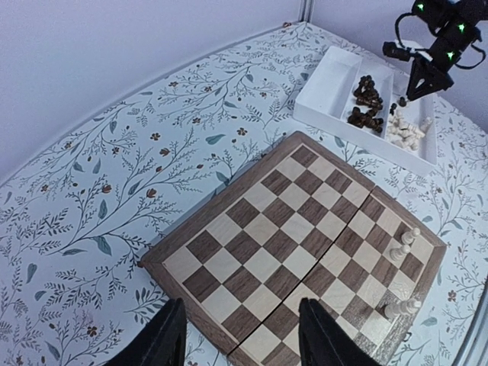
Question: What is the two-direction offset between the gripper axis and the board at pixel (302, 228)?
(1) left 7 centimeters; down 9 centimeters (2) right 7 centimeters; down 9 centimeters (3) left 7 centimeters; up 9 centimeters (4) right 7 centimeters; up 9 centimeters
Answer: (2)

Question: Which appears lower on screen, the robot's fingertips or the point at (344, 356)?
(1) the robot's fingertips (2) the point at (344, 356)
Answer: (2)

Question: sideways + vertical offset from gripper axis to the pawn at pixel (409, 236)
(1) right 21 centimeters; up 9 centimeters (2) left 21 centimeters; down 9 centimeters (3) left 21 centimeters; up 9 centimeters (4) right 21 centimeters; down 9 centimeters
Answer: (4)

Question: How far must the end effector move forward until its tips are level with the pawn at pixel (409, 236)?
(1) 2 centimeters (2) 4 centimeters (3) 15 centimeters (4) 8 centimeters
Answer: (3)

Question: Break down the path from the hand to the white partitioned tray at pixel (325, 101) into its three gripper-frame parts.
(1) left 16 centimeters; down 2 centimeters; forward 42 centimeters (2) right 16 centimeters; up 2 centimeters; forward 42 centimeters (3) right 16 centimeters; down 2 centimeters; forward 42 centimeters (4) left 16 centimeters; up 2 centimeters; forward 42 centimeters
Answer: (2)

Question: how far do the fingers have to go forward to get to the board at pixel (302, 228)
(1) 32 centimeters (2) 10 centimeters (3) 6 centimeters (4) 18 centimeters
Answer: (4)

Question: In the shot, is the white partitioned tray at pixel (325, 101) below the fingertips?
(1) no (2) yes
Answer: (1)

